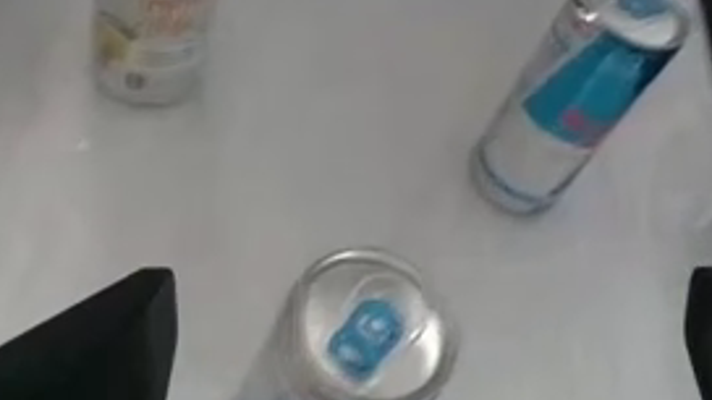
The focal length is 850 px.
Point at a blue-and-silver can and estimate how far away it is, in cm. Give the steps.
Position in the image: (619, 30)
Edge pixels: (532, 59), (614, 124)
Apparent span = √((614 − 532)² + (124 − 59)²) = 105 px
Actual span ≈ 4.7 cm
Depth = focal length × actual span / apparent span = 850 × 4.7 / 105 = 38.0 cm
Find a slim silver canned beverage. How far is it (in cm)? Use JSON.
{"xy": [352, 367], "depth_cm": 23.2}
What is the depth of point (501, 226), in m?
0.45
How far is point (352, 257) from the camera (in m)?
0.25
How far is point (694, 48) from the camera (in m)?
0.58
